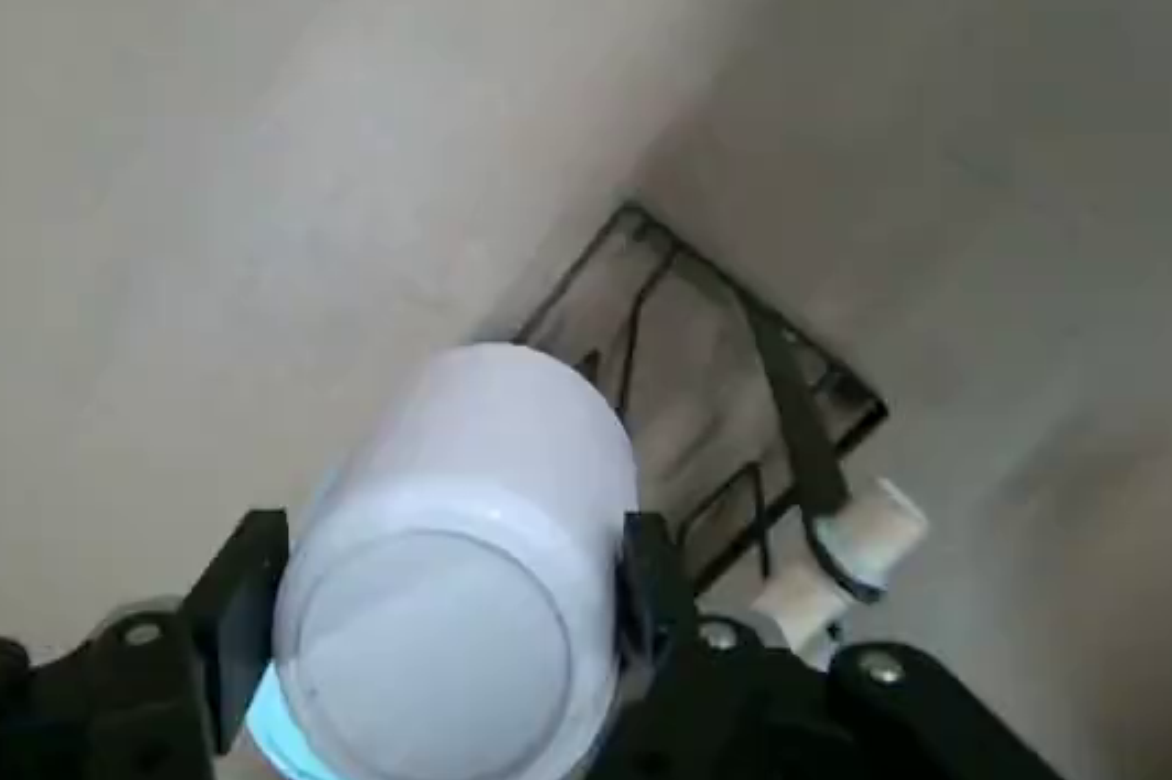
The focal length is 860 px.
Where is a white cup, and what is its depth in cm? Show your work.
Pixel: (443, 611)
Opposite edges: (296, 550), (614, 585)
Span in the image = √((614 - 296)² + (585 - 550)²) = 320 px
True span ≈ 5.1 cm
Depth = focal length × true span / span in the image = 860 × 5.1 / 320 = 13.7 cm
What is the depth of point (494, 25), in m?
0.33
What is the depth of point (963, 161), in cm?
31.5
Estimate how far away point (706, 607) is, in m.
0.38
